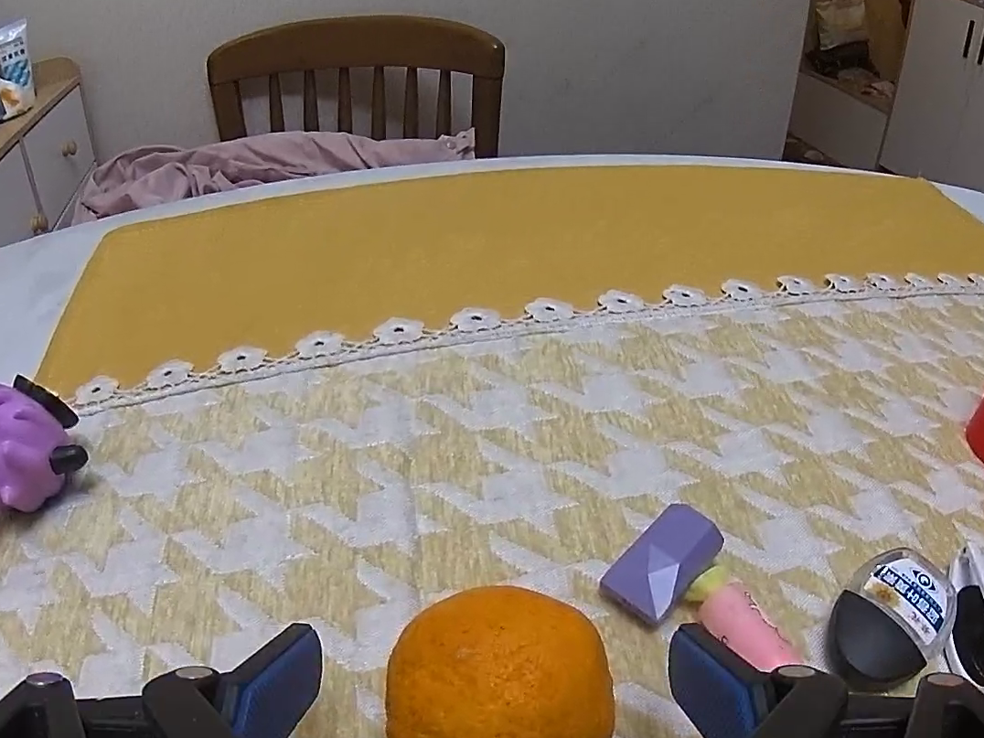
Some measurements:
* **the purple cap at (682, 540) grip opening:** 0.8 inches
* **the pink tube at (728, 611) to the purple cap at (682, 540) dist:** 1.0 inches
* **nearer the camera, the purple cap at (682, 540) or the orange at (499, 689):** the orange
